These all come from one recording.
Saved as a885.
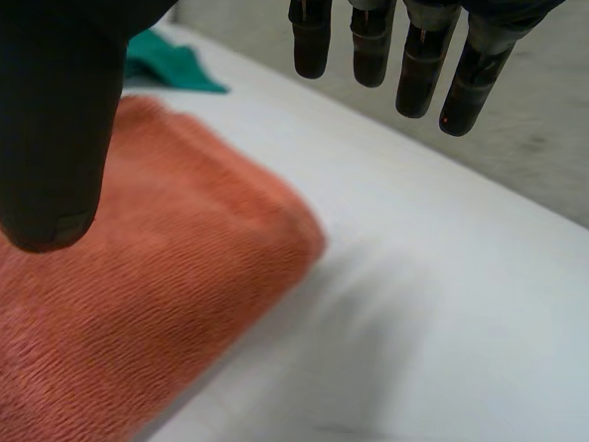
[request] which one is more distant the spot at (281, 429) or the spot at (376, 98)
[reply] the spot at (376, 98)
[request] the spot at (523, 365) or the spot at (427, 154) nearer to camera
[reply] the spot at (523, 365)
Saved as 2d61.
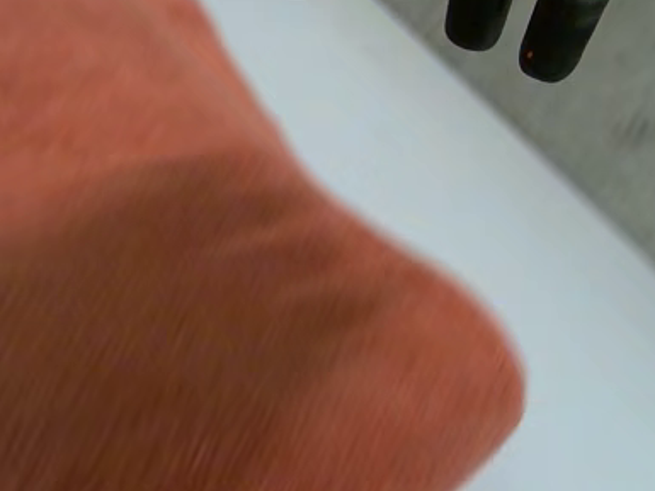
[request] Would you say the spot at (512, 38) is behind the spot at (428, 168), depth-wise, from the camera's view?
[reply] yes
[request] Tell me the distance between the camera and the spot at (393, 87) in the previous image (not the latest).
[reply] 0.640 metres
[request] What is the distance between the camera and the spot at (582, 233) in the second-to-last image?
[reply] 0.510 metres
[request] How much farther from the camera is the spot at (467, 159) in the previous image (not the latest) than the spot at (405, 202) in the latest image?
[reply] 0.222 metres
